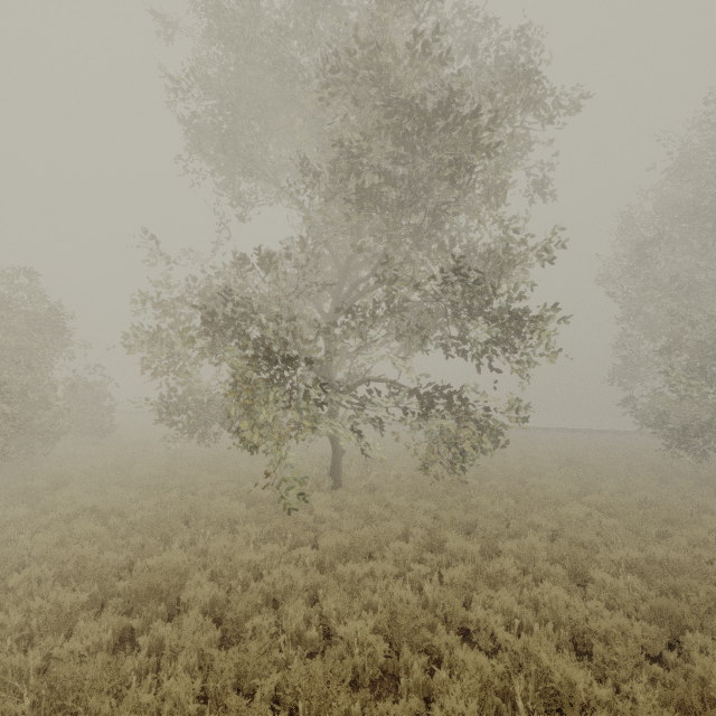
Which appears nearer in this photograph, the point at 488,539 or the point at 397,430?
the point at 488,539

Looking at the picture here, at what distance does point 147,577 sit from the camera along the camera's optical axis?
5371 millimetres

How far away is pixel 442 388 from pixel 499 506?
13.1ft

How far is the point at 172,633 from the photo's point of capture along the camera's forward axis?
15.7 feet

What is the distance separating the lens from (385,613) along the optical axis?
204 inches

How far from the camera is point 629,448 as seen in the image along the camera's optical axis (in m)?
24.1

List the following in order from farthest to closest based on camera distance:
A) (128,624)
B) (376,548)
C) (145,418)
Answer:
(145,418), (376,548), (128,624)

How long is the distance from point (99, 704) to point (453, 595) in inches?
189

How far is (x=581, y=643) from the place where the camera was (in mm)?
5273

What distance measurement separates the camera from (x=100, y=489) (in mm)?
11305

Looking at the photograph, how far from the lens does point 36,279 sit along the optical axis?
46.6 feet

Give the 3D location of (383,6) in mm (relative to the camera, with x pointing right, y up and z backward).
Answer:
(530, 7406, -7535)

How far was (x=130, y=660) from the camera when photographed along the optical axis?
4359mm

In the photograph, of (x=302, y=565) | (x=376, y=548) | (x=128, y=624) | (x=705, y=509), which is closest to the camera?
(x=128, y=624)

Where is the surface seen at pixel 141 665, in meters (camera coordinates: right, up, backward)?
(-2.65, -3.77, -4.39)

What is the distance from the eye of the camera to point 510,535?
8609 millimetres

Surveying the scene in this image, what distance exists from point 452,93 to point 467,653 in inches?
329

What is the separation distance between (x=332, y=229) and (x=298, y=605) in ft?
40.7

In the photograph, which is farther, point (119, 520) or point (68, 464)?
point (68, 464)

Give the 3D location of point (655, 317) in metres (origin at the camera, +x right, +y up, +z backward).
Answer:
(16.23, 2.23, -19.56)

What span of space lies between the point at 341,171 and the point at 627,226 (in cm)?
2196

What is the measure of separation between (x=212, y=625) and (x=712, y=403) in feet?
58.4

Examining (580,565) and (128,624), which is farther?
(580,565)
